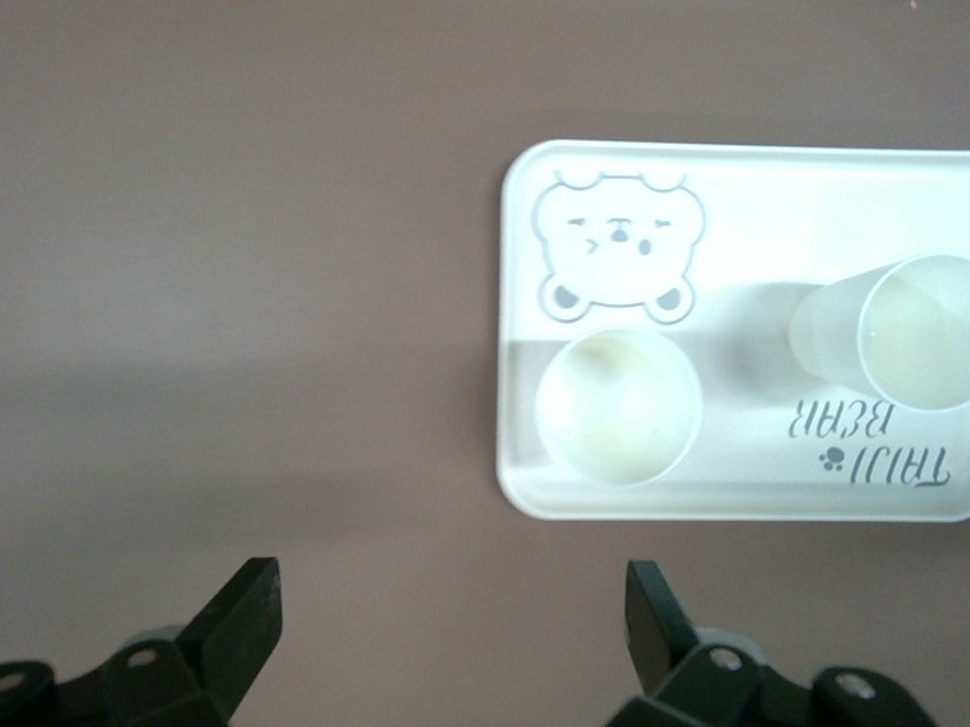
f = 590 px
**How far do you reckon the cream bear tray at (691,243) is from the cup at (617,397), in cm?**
roughly 10.3 cm

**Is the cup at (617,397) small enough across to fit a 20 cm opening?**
yes

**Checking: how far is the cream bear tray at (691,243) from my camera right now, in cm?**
roughly 35.1 cm

